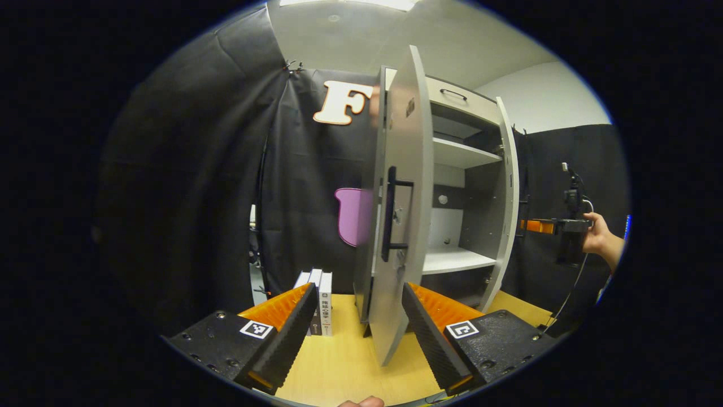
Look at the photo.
Which is closer to where the photo was taken from, point (447, 118) or the grey cabinet at (452, 169)? Answer in JSON.
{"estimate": "point (447, 118)"}
Give me the direct distance from the grey cabinet at (452, 169) to point (451, 206). I need it in inches. Answer in JSON.
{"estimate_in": 7.8}
How far from the camera would you say point (414, 109) is? I need it in inches. Answer in JSON.
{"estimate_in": 9.1}
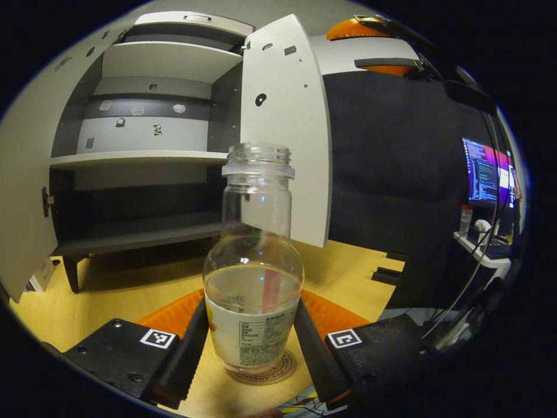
Which is closer to where the photo was taken from, the open cabinet at (142, 157) or point (137, 131)? Answer in JSON.
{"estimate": "open cabinet at (142, 157)"}
Give me the direct distance from point (246, 325) to the open cabinet at (142, 157). I need it in inches. Answer in JSON.
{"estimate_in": 14.3}
How far from the camera would you say the table at (113, 290) is? I need it in inches. Answer in JSON.
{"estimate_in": 10.2}
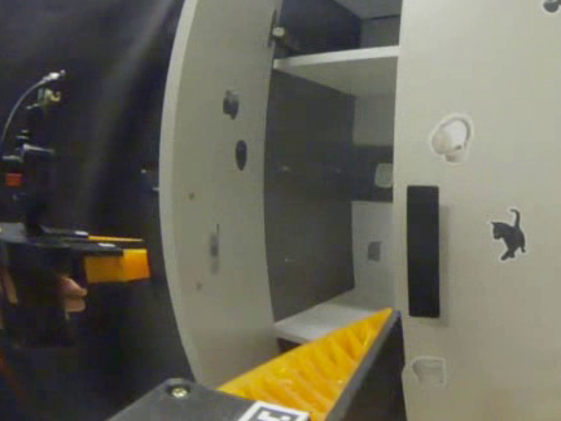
Which is closer to where the photo was taken from, the black handle at (421, 251) or point (281, 397)? Answer in JSON.
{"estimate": "point (281, 397)"}
Give me the direct distance from the black handle at (421, 251) to point (499, 231). I need it in inches. Answer in JSON.
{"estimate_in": 3.2}
How far from the camera would you say point (174, 114) is? I need it in inches. Answer in JSON.
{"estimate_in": 15.7}
